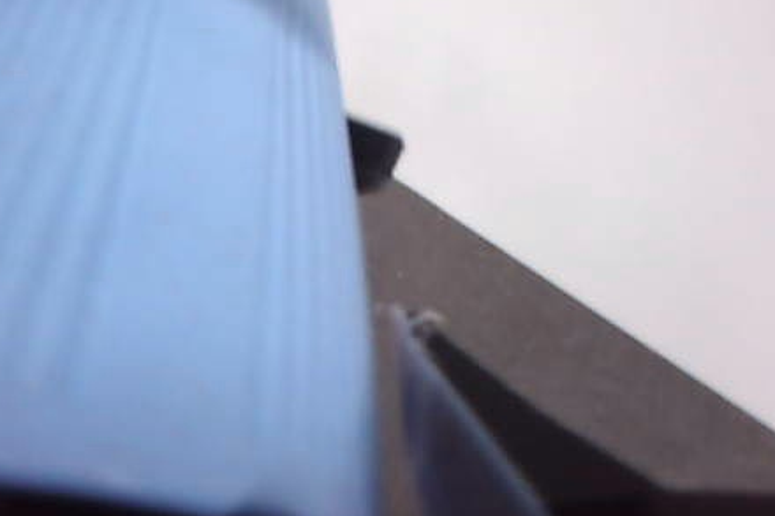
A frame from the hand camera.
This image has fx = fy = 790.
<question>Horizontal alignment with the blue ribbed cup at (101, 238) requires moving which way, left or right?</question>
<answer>Left.</answer>
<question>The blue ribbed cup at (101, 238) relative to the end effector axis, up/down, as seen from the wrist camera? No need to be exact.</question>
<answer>Up by 0.04 m.</answer>
